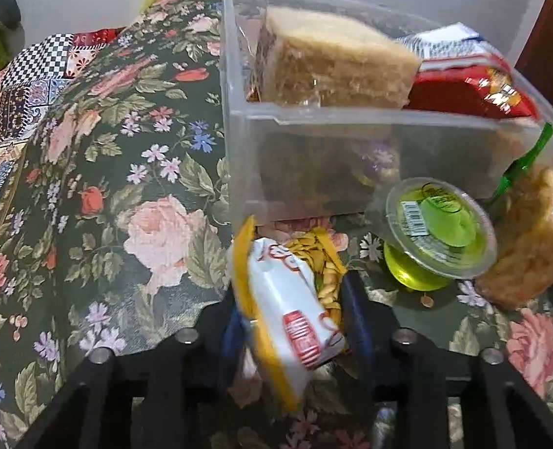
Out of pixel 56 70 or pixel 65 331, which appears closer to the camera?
pixel 65 331

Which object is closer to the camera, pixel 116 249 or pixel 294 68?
pixel 294 68

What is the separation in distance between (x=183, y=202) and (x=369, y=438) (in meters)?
0.15

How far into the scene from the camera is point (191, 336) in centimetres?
7.9

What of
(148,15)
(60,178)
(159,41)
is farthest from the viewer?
(148,15)

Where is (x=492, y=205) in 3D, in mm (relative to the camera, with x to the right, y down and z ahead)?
(150, -10, 170)

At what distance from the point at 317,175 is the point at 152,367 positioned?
94 mm

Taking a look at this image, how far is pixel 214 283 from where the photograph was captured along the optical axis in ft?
0.46

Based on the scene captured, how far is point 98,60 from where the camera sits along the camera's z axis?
1.010ft

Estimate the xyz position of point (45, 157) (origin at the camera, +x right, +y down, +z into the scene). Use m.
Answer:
(-0.224, -0.058, 0.219)

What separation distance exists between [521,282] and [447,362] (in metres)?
0.09

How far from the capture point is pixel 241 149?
0.10 metres

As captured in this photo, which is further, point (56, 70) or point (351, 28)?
point (56, 70)

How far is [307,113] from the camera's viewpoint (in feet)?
0.30

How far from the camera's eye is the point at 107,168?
159 millimetres

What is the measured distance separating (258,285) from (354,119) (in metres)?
0.06

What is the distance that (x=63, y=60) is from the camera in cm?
53.8

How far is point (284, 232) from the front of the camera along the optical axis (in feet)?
0.51

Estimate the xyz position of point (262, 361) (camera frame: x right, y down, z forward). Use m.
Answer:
(-0.005, 0.044, 0.089)

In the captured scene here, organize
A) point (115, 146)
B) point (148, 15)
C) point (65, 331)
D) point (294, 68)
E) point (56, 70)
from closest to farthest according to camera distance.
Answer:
point (294, 68)
point (65, 331)
point (115, 146)
point (148, 15)
point (56, 70)

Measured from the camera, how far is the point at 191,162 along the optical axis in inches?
6.73

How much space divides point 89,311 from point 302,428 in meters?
0.11

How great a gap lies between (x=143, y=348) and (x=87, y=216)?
3.06 inches
